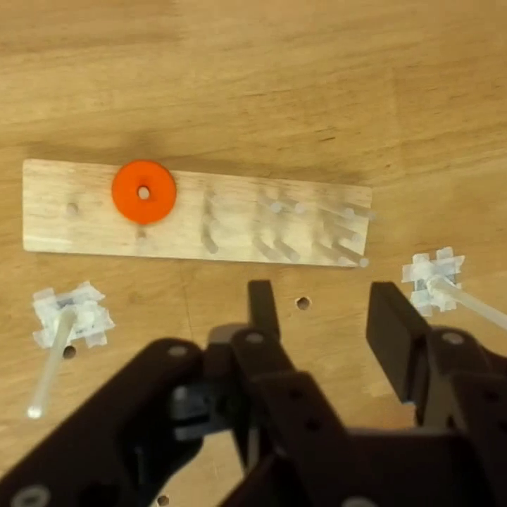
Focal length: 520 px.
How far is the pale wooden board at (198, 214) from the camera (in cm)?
32.1
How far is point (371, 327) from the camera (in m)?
0.17
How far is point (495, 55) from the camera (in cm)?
34.6
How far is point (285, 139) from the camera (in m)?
0.33
